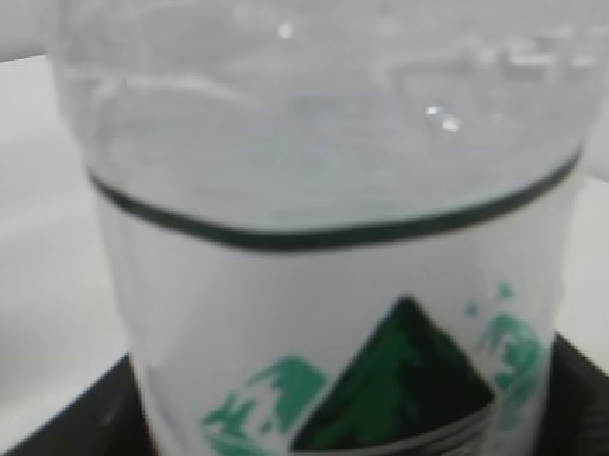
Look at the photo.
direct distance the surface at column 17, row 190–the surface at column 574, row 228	30.1 cm
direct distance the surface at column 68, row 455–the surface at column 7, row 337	20.9 cm
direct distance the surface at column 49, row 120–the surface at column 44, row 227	18.8 cm
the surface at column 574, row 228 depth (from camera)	30.6 cm
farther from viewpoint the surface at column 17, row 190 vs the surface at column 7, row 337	the surface at column 17, row 190
